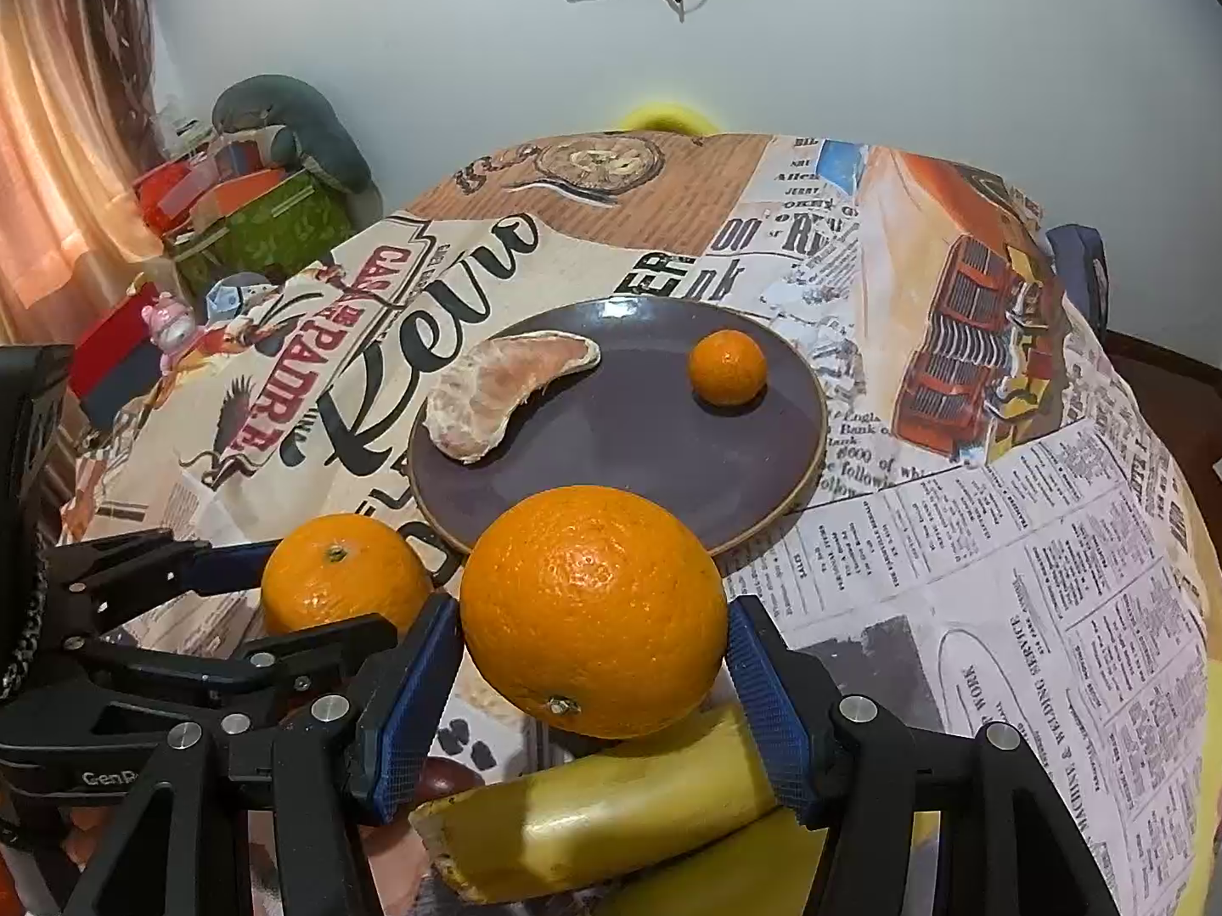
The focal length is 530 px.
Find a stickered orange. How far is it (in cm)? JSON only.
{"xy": [593, 606], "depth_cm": 9.9}
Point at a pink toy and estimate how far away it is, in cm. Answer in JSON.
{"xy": [172, 330], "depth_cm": 68.8}
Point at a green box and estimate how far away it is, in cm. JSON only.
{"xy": [281, 231], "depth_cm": 116.4}
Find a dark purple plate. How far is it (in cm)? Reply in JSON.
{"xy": [626, 423], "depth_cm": 25.0}
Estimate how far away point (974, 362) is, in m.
0.24
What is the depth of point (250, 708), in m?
0.10
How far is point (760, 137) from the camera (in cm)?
47.8
